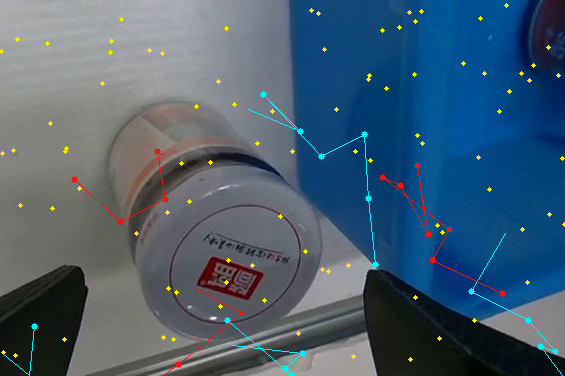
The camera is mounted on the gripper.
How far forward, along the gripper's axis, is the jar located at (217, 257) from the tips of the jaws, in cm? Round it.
1
